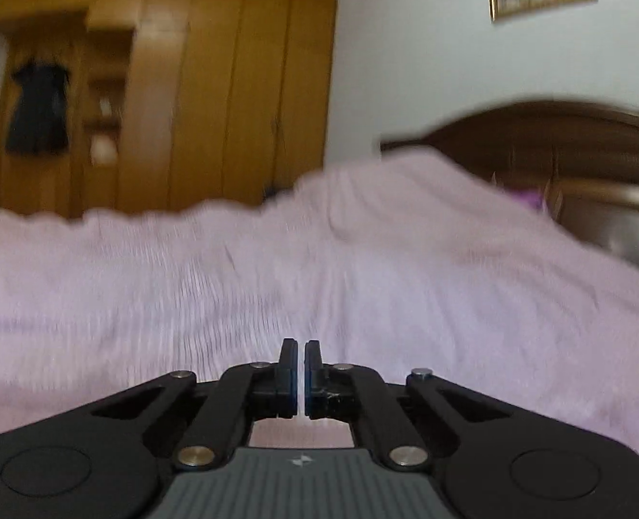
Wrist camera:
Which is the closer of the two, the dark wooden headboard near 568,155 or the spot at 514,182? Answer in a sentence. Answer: In this photo, of the dark wooden headboard near 568,155 and the spot at 514,182, the one closer to the camera is the dark wooden headboard near 568,155.
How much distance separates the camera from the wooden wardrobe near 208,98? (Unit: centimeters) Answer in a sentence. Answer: The scene depth at the wooden wardrobe near 208,98 is 292 cm.
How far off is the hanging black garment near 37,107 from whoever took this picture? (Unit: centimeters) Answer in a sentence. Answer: Seen from the camera, the hanging black garment near 37,107 lies at a depth of 260 cm.
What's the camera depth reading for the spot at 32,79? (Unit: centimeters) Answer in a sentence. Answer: Relative to the camera, the spot at 32,79 sits at a depth of 251 cm.
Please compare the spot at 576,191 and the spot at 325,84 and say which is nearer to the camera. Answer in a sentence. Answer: When the spot at 576,191 and the spot at 325,84 are compared by distance to the camera, the closer is the spot at 576,191.
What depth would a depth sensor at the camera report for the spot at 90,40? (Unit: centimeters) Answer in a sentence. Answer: The spot at 90,40 appears at a camera distance of 266 cm.
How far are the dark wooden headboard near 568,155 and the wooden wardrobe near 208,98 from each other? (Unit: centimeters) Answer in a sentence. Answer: Between the dark wooden headboard near 568,155 and the wooden wardrobe near 208,98, the distance is 287 cm.
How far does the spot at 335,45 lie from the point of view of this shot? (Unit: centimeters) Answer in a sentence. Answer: The depth of the spot at 335,45 is 320 cm.
